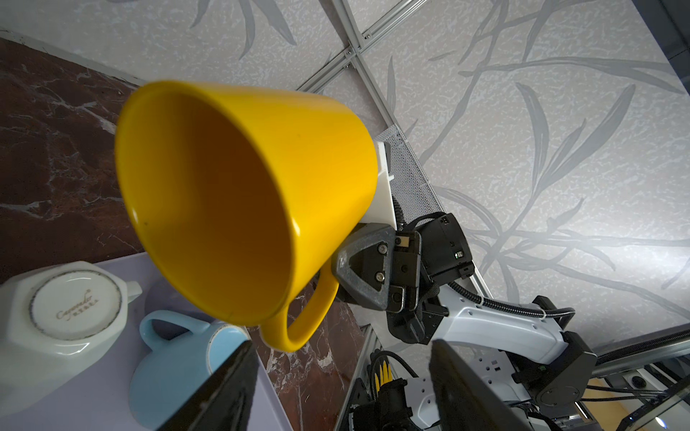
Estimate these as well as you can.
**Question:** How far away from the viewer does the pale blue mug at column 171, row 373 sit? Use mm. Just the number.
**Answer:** 233

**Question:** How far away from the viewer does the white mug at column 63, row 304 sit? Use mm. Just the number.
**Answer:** 162

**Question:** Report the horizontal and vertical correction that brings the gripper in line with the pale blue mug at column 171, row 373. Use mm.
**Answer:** left: 165, down: 145

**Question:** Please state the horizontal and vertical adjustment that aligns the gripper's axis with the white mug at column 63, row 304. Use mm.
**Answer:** left: 186, down: 35

